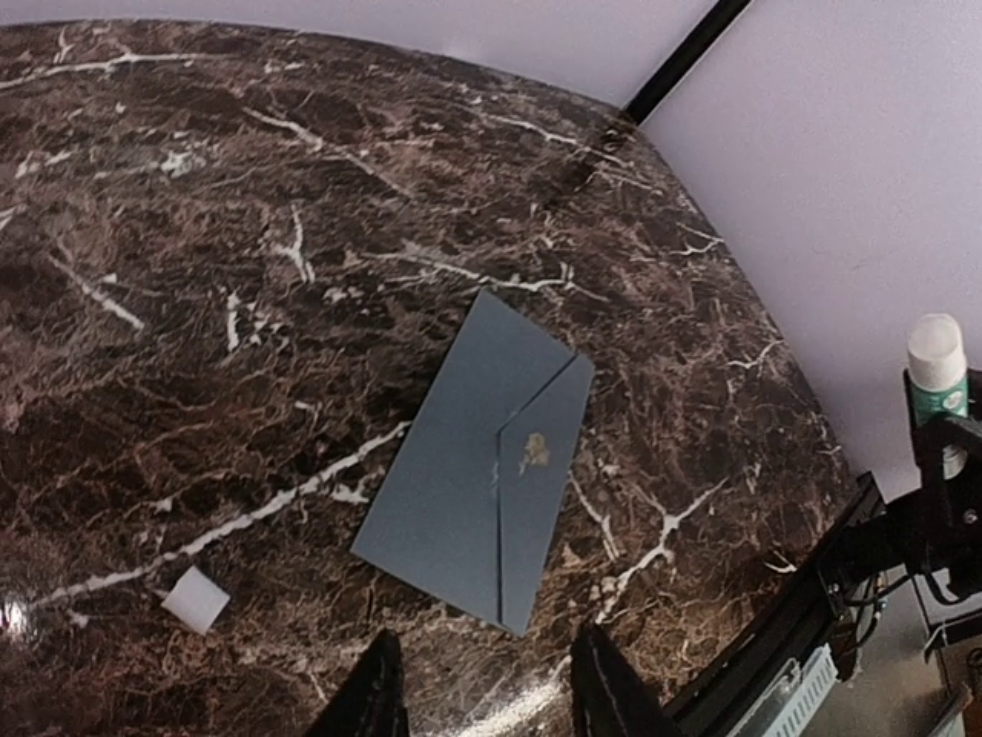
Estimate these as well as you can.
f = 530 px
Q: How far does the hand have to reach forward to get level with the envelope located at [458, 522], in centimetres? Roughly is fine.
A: about 16 centimetres
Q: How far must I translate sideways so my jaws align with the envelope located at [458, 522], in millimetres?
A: 15 millimetres to the left
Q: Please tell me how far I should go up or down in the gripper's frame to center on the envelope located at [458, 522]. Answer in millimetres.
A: 106 millimetres down
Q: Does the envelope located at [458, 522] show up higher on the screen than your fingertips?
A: yes
